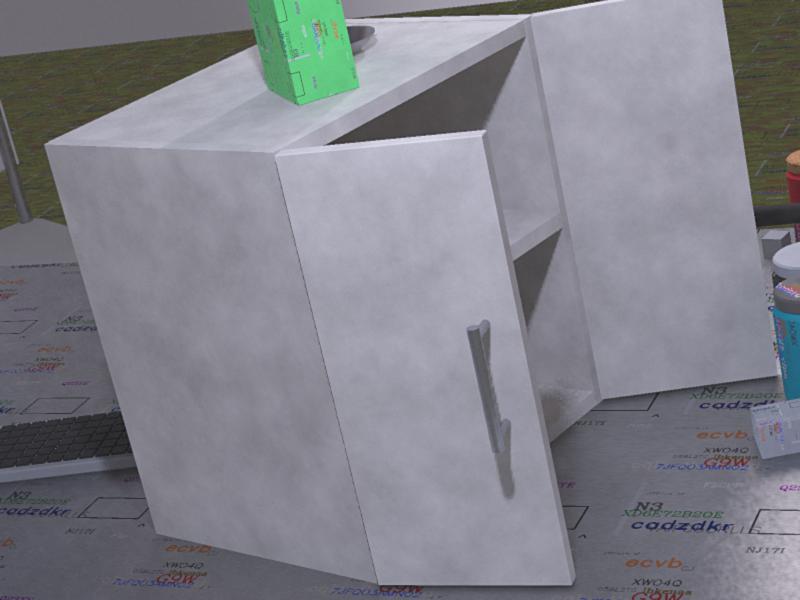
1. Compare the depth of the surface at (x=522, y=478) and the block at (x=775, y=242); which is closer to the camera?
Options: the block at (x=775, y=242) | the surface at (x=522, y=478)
the surface at (x=522, y=478)
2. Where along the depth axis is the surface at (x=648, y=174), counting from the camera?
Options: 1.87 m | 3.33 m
1.87 m
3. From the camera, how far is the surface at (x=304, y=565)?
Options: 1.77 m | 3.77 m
1.77 m
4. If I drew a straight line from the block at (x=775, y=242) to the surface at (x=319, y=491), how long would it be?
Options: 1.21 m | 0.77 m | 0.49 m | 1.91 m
0.77 m
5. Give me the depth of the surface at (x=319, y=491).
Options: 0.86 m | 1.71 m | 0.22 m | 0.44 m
1.71 m
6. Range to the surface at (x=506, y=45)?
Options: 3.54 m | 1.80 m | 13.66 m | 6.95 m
1.80 m
